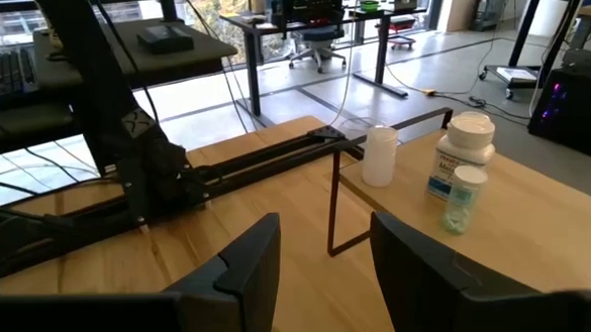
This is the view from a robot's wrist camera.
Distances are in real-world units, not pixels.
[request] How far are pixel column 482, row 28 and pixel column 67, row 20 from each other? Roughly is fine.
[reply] 6.04 m
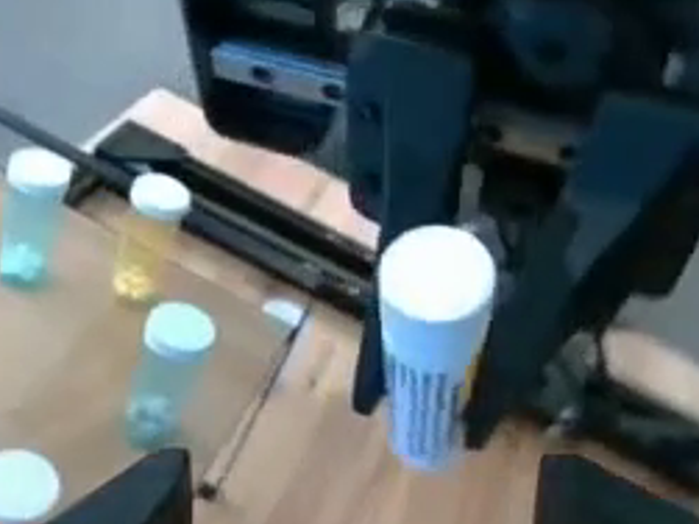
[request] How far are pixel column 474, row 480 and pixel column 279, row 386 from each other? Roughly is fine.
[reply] 0.16 m
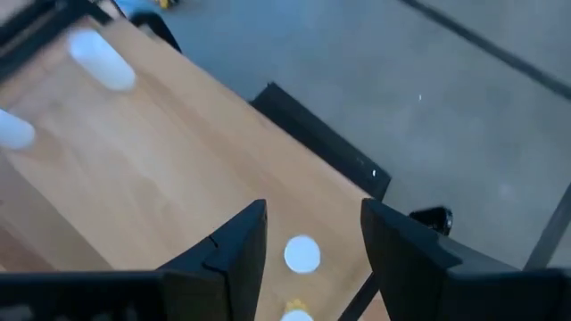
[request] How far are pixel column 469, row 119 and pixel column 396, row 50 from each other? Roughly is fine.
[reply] 0.50 m
